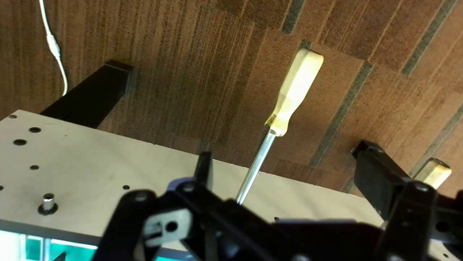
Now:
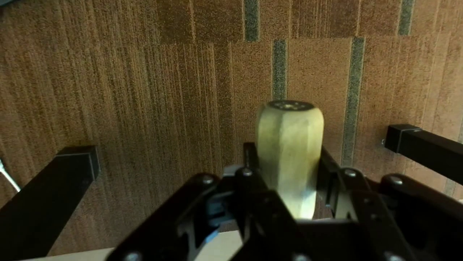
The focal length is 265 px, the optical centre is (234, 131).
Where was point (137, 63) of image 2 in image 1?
[190, 16]
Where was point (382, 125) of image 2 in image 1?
[357, 137]
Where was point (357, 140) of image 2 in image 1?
[334, 141]
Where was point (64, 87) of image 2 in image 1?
[127, 12]
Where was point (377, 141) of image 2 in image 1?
[348, 148]
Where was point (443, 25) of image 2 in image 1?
[439, 79]
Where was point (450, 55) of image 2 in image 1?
[433, 104]
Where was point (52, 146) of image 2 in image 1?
[101, 55]
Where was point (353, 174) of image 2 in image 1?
on the gripper
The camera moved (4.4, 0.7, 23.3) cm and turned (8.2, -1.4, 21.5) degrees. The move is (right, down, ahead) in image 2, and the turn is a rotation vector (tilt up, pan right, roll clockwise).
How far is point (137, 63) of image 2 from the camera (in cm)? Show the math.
Match in image 1: (190, 16)
Lens distortion: small
Without the rotation = (190, 16) rotated by (-8.2, 1.4, -21.5) degrees = (168, 80)
Parallax in x = 168 - 137 = 31 px
Pixels from centre = 168 - 234 = -66 px
Depth = (focal length × move right - pixels from centre × move ahead) / parallax = (265 × 4.4 - (-66) × 23.3) / 31 = (1166 - (-1537.8)) / 31 = 2703.8 / 31 = 87.2 cm
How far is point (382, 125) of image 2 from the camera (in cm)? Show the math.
Match in image 1: (357, 137)
Lens distortion: small
Without the rotation = (357, 137) rotated by (-8.2, 1.4, -21.5) degrees = (366, 127)
Parallax in x = 366 - 382 = -16 px
Pixels from centre = 366 - 234 = 132 px
Depth = (focal length × move right - pixels from centre × move ahead) / parallax = (265 × 4.4 - 132 × 23.3) / (-16) = (1166 - 3075.6) / (-16) = -1909.6 / (-16) = 119.3 cm
